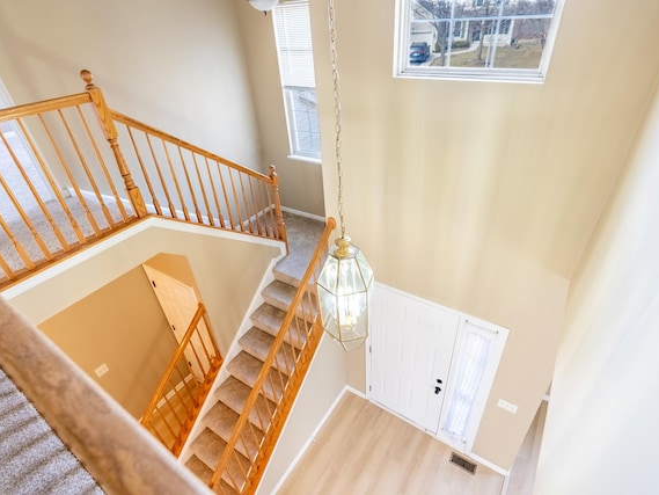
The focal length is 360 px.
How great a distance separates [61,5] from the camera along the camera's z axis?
3103mm

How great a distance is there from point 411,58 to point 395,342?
2780 mm

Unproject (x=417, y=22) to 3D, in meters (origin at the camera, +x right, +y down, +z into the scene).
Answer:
(0.58, -1.48, 2.38)

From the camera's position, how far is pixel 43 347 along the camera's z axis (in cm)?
50

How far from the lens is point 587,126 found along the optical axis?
201 cm

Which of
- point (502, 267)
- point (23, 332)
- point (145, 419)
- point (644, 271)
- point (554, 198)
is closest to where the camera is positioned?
point (23, 332)

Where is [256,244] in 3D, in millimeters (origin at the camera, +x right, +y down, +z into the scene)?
(-825, -38, 4116)

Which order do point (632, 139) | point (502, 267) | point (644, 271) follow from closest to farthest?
point (644, 271) → point (632, 139) → point (502, 267)

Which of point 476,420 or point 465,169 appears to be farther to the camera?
point 476,420

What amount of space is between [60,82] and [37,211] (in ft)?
3.85

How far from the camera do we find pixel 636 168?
164 centimetres

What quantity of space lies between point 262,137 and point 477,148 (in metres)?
3.55

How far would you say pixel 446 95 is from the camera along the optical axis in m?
2.36

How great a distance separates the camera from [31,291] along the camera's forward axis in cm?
244

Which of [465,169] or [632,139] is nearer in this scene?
[632,139]

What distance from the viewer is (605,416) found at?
112cm

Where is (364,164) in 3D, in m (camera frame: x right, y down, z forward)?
(0.29, -0.68, 2.97)

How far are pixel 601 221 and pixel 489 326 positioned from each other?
1314 millimetres

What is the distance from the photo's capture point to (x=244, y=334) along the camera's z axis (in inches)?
172

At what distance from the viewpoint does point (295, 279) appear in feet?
13.9

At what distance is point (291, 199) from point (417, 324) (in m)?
2.76

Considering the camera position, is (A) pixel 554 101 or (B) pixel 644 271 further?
(A) pixel 554 101

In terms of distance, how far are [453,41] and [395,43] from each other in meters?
0.37
